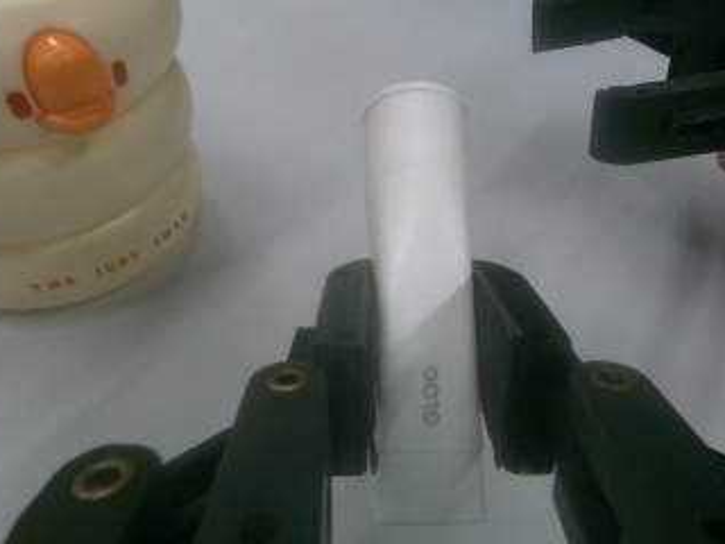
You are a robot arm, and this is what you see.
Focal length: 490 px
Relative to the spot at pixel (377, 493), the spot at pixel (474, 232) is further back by 5.6 in.
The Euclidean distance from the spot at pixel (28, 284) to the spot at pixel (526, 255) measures 7.5 in.
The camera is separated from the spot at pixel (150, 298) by 7.0 in.
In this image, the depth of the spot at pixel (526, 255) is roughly 8.8 in.
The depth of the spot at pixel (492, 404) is 3.0 in.
